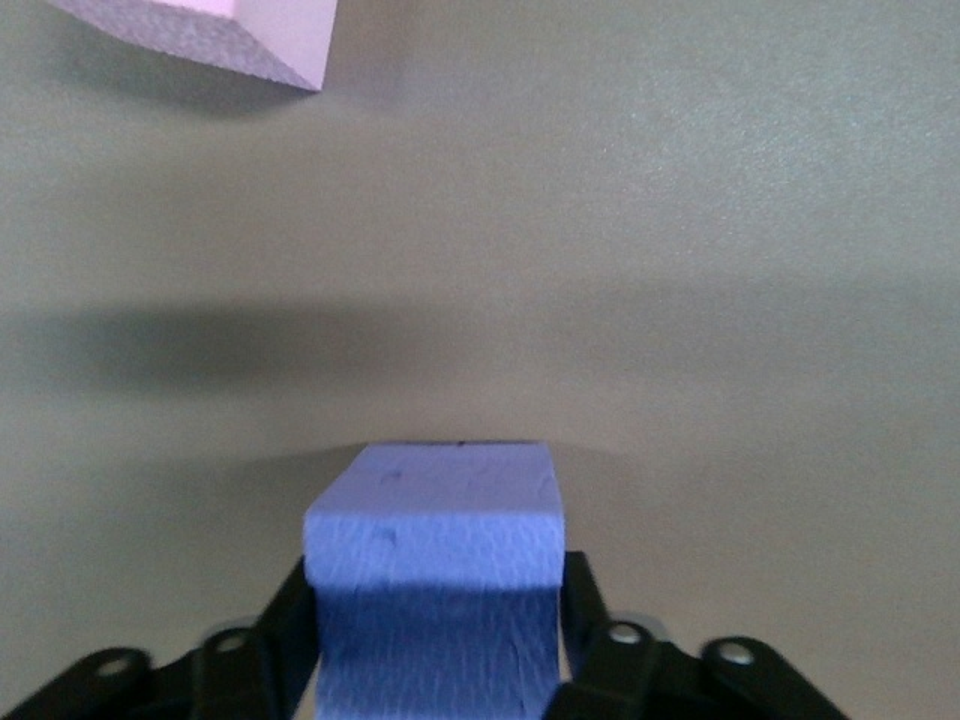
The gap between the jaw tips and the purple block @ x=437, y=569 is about 4 cm.
